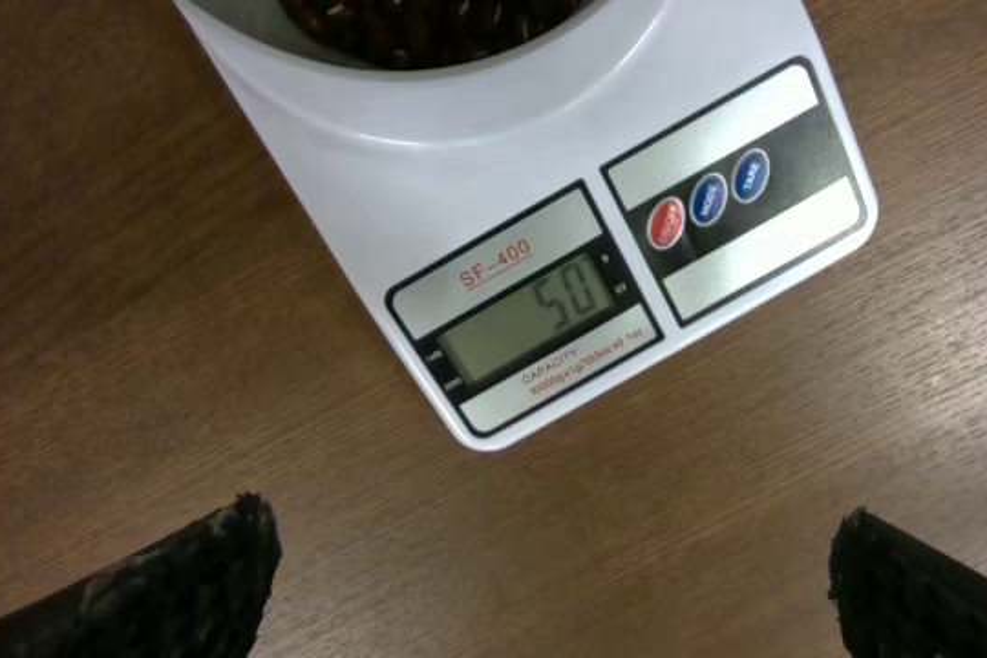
[INFO] Euclidean distance to the scale at pixel [750, 247] from fingertips: 121 mm
